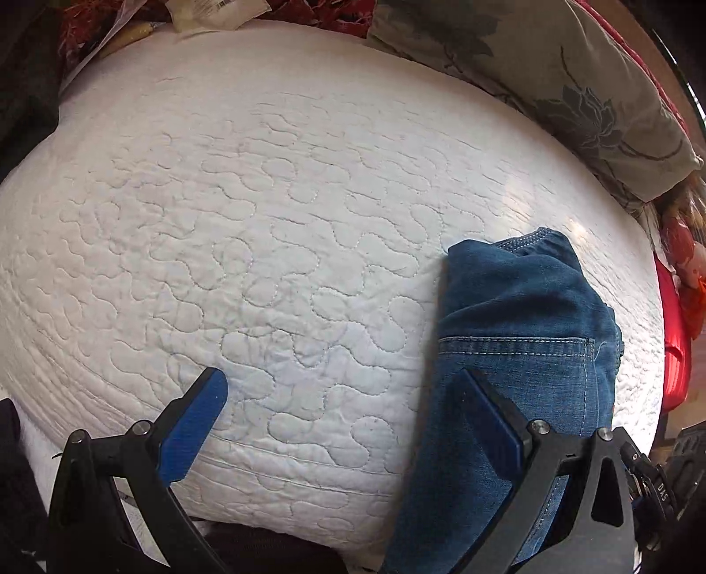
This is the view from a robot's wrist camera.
Which is more close to camera, pixel (377, 414) or pixel (386, 94)?
Answer:
Pixel (377, 414)
Range to pixel (265, 494)?
Answer:
Roughly 10.4 cm
Give the depth of pixel (482, 489) relative to the camera.
Answer:
Roughly 8.2 cm
Distance from camera to pixel (281, 416): does it exceed 20 cm? True or false?
Answer:
False
